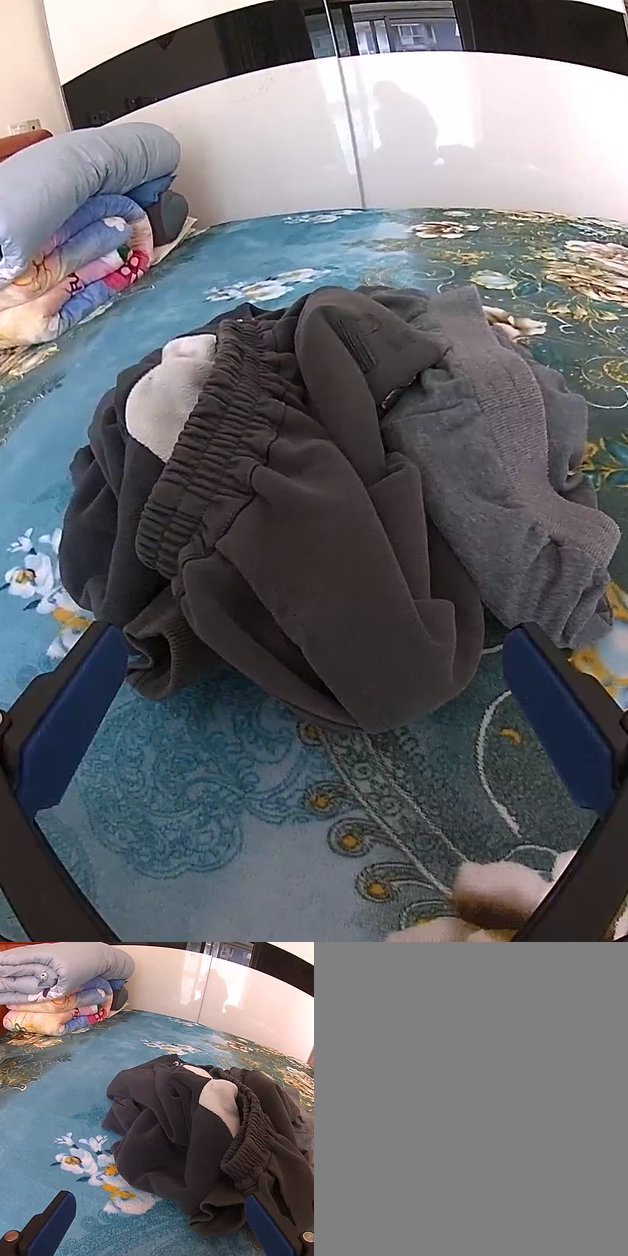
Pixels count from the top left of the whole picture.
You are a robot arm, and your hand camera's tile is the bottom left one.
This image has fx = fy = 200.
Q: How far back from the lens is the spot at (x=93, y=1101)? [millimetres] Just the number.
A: 412
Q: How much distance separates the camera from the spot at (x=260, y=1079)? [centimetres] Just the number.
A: 30.7
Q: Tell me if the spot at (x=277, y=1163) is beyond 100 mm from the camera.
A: Yes.
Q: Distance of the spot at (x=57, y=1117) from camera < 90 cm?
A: Yes.
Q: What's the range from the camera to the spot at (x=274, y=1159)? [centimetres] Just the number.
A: 19.9
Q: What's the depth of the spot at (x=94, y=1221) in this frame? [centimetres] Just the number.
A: 20.5
